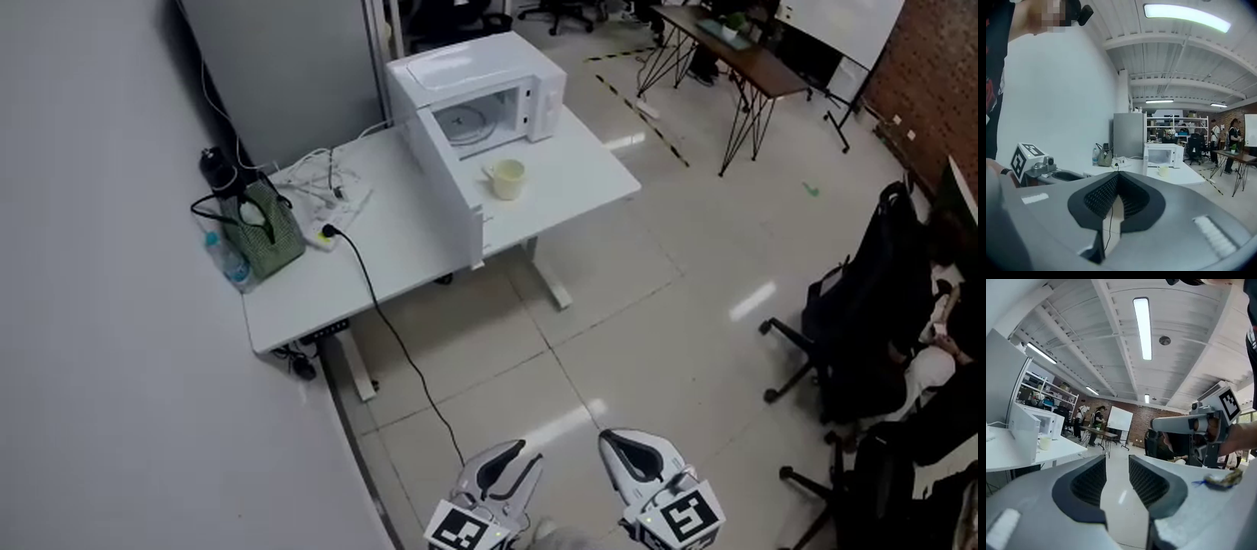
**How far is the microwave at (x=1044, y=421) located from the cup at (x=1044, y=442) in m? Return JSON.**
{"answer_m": 0.3}

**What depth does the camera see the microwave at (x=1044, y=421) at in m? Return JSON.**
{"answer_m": 0.8}

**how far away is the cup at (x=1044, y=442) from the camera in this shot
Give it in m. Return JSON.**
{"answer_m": 0.6}

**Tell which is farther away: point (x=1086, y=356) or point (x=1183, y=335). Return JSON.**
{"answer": "point (x=1086, y=356)"}

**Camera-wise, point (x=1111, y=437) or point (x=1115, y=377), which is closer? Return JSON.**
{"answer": "point (x=1111, y=437)"}

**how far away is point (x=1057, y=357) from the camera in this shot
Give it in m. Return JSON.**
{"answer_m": 2.9}

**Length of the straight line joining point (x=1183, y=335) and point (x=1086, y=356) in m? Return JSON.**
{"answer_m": 2.8}

